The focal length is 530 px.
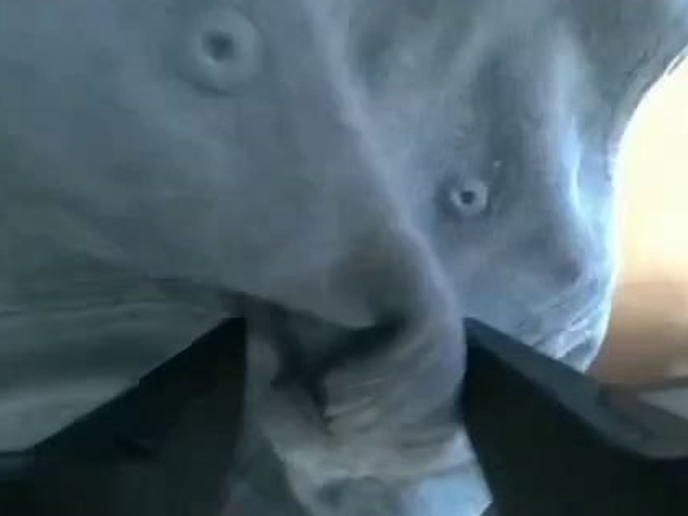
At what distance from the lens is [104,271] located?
0.310 feet

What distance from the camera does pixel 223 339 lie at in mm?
89

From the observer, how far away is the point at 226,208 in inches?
3.52

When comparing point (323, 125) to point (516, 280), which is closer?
point (323, 125)

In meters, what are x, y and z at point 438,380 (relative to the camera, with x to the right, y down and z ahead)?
(0.017, 0.023, 0.101)

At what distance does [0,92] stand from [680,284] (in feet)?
0.598

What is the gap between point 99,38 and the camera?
79mm

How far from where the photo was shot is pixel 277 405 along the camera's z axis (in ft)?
0.348

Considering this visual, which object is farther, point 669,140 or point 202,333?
point 669,140

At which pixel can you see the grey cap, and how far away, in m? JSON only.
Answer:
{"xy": [262, 146], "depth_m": 0.088}

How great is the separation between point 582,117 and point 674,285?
0.090m

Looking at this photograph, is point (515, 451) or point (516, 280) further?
point (516, 280)

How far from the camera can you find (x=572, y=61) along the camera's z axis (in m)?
0.101

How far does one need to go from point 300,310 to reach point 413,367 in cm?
2.3

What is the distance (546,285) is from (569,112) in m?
0.034

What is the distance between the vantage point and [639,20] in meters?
0.099

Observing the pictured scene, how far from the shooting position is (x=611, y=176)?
111 millimetres

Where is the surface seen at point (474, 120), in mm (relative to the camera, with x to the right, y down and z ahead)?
(24, -26, 99)
